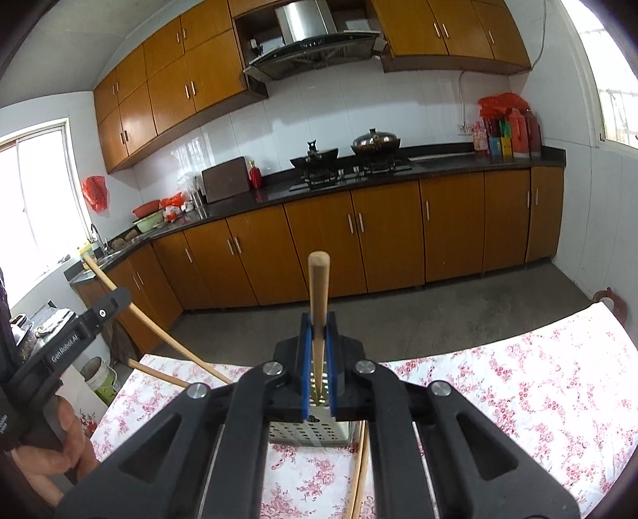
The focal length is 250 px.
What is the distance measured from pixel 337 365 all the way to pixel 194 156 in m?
2.22

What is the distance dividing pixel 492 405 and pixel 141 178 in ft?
9.44

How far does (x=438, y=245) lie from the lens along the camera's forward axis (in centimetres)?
131.4

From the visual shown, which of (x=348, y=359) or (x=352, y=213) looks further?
(x=352, y=213)

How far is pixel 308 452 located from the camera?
27.2 centimetres

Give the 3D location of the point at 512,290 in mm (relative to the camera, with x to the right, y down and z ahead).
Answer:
(1237, 193, 1189)

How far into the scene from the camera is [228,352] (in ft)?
4.53

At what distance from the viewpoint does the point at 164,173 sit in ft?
6.20

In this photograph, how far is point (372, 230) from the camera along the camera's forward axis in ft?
4.35

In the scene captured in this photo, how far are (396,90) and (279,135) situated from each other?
36.62 inches

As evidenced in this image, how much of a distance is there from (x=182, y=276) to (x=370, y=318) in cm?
137.9

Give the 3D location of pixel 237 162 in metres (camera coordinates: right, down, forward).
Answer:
(-0.629, -0.765, 1.734)

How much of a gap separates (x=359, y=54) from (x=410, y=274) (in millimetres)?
1509

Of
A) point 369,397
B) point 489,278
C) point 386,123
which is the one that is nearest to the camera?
point 369,397

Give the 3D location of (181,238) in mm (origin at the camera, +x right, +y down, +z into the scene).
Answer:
(-944, -151, 1500)

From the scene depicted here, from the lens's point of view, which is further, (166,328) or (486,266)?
(166,328)

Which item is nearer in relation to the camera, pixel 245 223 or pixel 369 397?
pixel 369 397

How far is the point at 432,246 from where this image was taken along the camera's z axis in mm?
1321

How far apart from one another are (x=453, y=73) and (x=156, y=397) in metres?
2.34

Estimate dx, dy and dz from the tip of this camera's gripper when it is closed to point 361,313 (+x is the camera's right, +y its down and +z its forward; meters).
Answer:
(0.263, 0.284, 1.327)

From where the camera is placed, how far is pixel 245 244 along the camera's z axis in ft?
4.79

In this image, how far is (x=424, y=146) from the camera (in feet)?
5.04

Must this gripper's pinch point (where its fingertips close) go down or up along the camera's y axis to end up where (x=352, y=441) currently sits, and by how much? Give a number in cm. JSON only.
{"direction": "down", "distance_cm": 22.0}

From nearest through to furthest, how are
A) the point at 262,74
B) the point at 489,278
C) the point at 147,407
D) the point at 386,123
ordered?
the point at 147,407 < the point at 262,74 < the point at 489,278 < the point at 386,123

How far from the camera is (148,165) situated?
1.87 m

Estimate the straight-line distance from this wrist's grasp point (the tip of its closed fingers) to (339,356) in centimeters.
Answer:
4.3

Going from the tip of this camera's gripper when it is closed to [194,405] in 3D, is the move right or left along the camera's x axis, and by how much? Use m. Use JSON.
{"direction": "left", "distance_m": 0.039}
